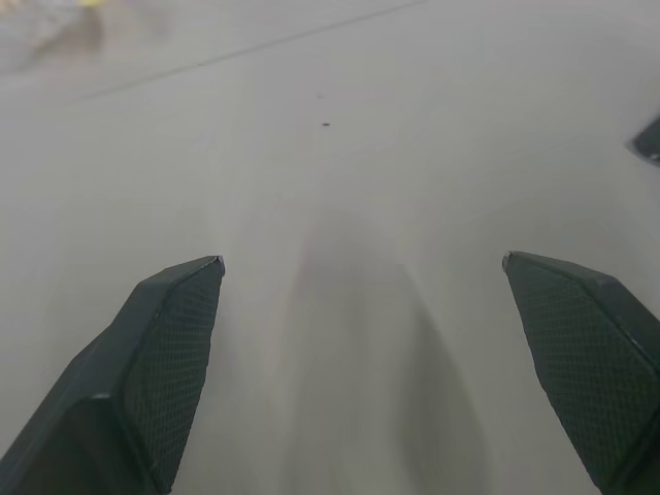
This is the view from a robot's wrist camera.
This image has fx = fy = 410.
> For this image, determine the depth of the point at column 318, row 239. No need to be exact.
15 cm.
> how far apart the point at column 322, row 241 and the point at column 168, row 442
No need to be exact.
9 cm.
> Depth estimate for the point at column 171, row 292, please. No need to be exact.
7 cm.
> What distance is there between the point at column 318, row 239 and the point at column 171, row 292? No need to be exact.
9 cm.
> Is the point at column 322, row 241 out past 26 cm from the camera? (Y/N)
N.
> How much distance separates the camera from the point at column 642, row 315? No need to be exact.
6 cm.
> Judging from the image, how far is the point at column 642, row 315 from the point at column 397, row 267? No need to be exact.
8 cm.
> Looking at this photo, what's the depth of the point at column 94, row 345? No need to be exact.
6 cm.
